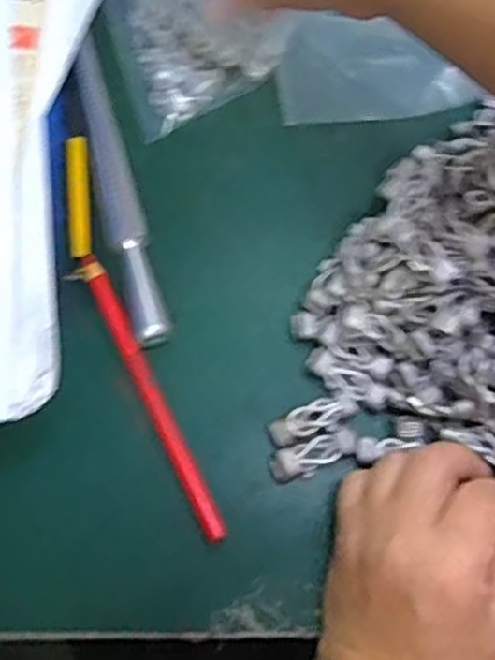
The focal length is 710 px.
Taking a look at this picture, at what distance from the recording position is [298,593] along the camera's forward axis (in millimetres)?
380

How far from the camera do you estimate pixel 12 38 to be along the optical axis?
0.341 meters

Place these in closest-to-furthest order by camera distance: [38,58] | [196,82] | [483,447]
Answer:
[38,58]
[483,447]
[196,82]

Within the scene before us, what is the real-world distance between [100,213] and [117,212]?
1.1 cm

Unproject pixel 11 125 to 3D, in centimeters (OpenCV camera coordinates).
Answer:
(-11.7, -10.1, 33.2)

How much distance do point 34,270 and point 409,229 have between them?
0.652 ft

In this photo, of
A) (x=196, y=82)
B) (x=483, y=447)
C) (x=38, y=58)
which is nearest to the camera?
(x=38, y=58)

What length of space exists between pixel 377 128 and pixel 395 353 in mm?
152

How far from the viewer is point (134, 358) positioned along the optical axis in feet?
1.303

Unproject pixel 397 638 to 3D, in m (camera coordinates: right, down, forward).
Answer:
(0.061, 0.125, 0.324)

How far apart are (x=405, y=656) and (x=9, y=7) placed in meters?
0.356

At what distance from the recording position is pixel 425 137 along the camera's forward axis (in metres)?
0.444

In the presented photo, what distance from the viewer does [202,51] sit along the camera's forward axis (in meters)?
0.448

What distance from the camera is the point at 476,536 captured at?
1.081 ft

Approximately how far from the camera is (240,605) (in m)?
0.377

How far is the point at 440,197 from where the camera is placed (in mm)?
395

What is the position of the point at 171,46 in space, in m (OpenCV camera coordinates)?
(-0.051, -0.192, 0.452)

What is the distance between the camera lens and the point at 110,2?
466 mm

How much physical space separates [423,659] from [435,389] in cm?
13.1

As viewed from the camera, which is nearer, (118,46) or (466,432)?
(466,432)

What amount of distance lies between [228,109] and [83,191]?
0.357 feet

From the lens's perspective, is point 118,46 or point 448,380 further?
point 118,46
